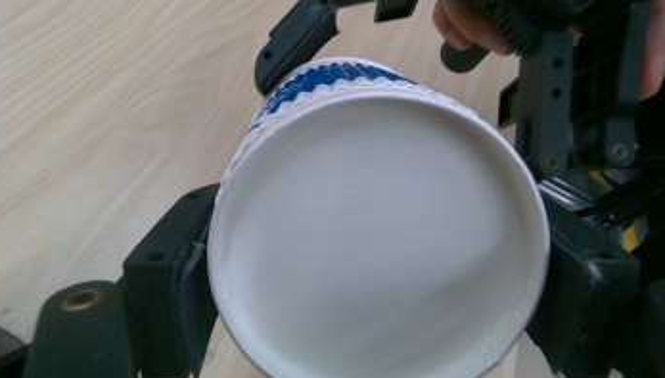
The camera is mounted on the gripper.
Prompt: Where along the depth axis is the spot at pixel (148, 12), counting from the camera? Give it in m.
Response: The camera is 0.281 meters from the spot at pixel (148, 12).

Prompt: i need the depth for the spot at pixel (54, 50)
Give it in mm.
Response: It's about 240 millimeters away.

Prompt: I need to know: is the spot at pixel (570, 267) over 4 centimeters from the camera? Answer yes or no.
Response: yes

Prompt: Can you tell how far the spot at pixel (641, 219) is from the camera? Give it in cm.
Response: It's 125.7 centimeters away.

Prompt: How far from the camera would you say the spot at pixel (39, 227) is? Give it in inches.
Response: About 7.4 inches.

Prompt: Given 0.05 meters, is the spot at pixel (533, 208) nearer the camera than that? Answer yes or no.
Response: no

